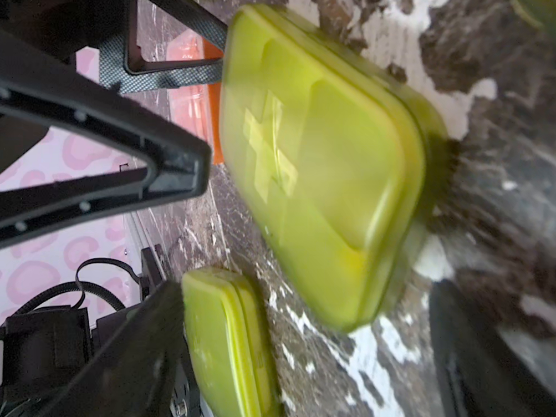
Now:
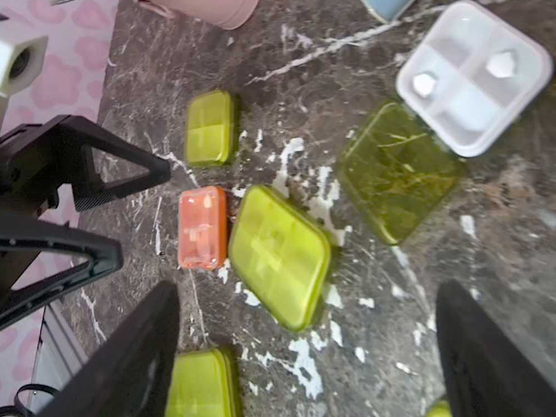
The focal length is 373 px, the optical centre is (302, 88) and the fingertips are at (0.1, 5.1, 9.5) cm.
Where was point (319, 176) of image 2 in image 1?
out of view
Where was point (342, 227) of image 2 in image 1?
[463, 85]
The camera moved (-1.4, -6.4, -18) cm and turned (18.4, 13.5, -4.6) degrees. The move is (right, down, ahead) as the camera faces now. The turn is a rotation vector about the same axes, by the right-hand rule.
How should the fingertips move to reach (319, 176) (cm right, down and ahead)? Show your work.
In image 1: out of view, so can't triangulate
Depth ≈ 29.0 cm
Right of the camera ≈ 1.3 cm
Down from the camera ≈ 6.4 cm
From the fingertips = (right, down, depth) - fingertips = (1.3, 6.4, 29.0) - (0.1, 5.1, 9.5) = (1.2, 1.3, 19.5) cm
If I closed now, would that point be between the fingertips? no
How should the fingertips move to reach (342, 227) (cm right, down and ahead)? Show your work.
In image 1: (463, 85)
Lens distortion: small
Corrected for the turn = (463, 85) rotated by (-18.4, -13.5, 4.6) degrees = (367, 215)
Parallax in x = 367 - 342 = 25 px
Pixels from centre = 367 - 302 = 65 px
Depth = (focal length × move right - pixels from centre × move ahead) / parallax = (373 × (-1.4) - 65 × (-18)) / 25 = (-522.2 - (-1170)) / 25 = 647.8 / 25 = 25.9 cm
Right of the camera ≈ 2.7 cm
Down from the camera ≈ 9.0 cm
From the fingertips = (right, down, depth) - fingertips = (2.7, 9.0, 25.9) - (0.1, 5.1, 9.5) = (2.6, 3.9, 16.4) cm
If I closed now, would that point be between the fingertips? no
